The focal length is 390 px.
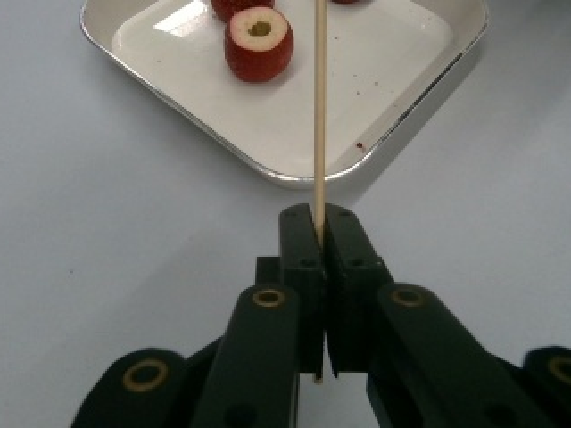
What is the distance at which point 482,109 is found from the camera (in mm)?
181

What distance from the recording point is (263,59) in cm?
16.2

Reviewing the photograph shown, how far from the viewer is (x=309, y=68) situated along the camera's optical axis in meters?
0.183

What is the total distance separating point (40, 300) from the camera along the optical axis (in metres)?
0.132

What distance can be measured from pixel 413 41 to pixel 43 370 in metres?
0.211

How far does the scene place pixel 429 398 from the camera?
5.2cm

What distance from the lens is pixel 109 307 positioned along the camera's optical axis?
0.132 m

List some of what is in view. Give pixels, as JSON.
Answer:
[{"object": "thin wooden skewer", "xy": [320, 107]}]

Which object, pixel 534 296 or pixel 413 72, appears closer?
pixel 534 296

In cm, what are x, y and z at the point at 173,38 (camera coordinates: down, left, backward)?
(-8.7, 5.5, -18.8)

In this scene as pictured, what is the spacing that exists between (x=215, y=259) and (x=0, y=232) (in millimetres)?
82

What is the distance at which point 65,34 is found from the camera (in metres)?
0.189

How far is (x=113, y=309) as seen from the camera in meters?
0.132

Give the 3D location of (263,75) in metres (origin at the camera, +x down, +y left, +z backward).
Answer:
(-0.060, 0.010, -0.168)

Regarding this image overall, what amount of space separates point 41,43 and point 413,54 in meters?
0.183

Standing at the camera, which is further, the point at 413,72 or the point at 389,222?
the point at 413,72

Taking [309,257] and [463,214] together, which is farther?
[463,214]

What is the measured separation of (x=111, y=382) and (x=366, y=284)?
47mm
